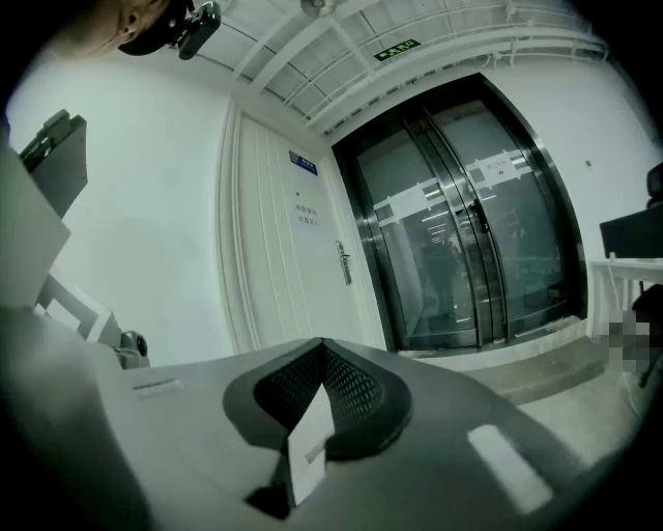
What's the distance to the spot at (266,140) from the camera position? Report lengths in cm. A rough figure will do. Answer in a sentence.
The spot at (266,140) has a depth from the camera of 84cm.
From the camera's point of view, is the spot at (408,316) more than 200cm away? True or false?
false
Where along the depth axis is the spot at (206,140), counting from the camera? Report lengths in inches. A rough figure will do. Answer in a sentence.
The spot at (206,140) lies at roughly 20in from the camera.
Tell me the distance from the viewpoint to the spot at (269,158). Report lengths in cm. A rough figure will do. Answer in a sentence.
In this image, the depth of the spot at (269,158) is roughly 83cm.
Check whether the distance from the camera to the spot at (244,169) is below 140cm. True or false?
true
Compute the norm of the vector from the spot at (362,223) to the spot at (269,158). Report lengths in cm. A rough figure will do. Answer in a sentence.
The distance from the spot at (362,223) to the spot at (269,158) is 102cm.
